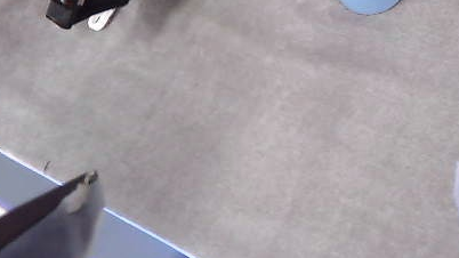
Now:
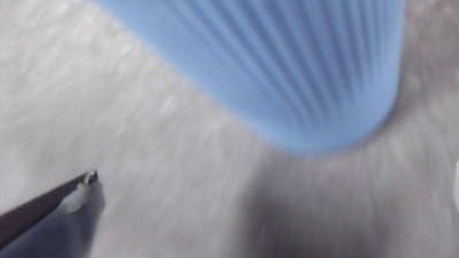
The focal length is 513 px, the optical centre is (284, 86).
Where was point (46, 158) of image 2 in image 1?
[244, 29]
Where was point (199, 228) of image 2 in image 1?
[326, 48]
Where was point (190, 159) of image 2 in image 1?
[316, 22]
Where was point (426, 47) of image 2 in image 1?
out of view
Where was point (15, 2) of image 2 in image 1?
out of view
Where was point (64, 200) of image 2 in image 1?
on the gripper
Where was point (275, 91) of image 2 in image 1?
out of view
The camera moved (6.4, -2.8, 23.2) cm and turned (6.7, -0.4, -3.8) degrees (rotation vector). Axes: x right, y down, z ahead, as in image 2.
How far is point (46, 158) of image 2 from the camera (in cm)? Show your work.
Match in image 1: (244, 29)
Lens distortion: small
With the camera's turn undone = (244, 29) rotated by (-6.7, 0.4, 3.8) degrees = (250, 87)
Shift in x = 250 - 46 = 204 px
Pixels from centre = 250 - 284 = -34 px
Depth = (focal length * move right - pixels from centre * move ahead) / shift = (513 * 6.4 - (-34) * 23.2) / 204 = (3283.2 - (-788.8)) / 204 = 4072 / 204 = 20.0 cm
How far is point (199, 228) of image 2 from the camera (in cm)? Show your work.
Match in image 1: (326, 48)
Lens distortion: small
With the camera's turn undone = (326, 48) rotated by (-6.7, 0.4, 3.8) degrees = (330, 111)
Shift in x = 330 - 199 = 131 px
Pixels from centre = 330 - 284 = 46 px
Depth = (focal length * move right - pixels from centre * move ahead) / shift = (513 * 6.4 - 46 * 23.2) / 131 = (3283.2 - 1067.2) / 131 = 2216 / 131 = 16.9 cm
